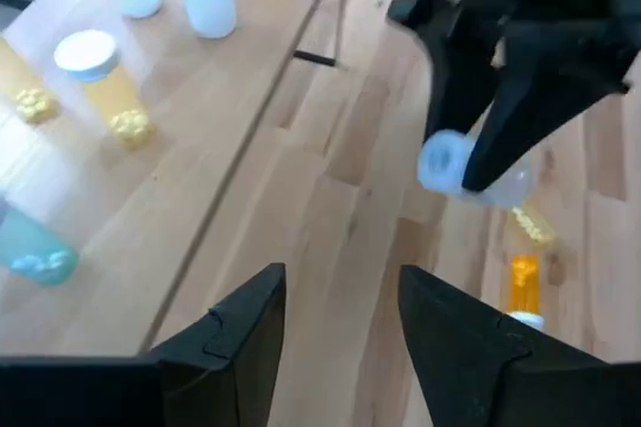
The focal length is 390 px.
Rotate this picture by 180°. Which side is the white bottle near column 212, row 22 on relative to the round cap near column 86, row 54, left or right?
(a) left
(b) right
Answer:
a
Going left to right through the image, is the white bottle near column 212, row 22 the first of the round cap near column 86, row 54 and the white bottle near column 212, row 22 you would count?
(a) no
(b) yes
Answer:
a
By the rule that equal-sized things look smaller with distance, which of two equal-sized objects at these positions would seem largest, the white bottle near column 212, row 22 or the round cap near column 86, row 54?
(a) the round cap
(b) the white bottle
Answer:
a
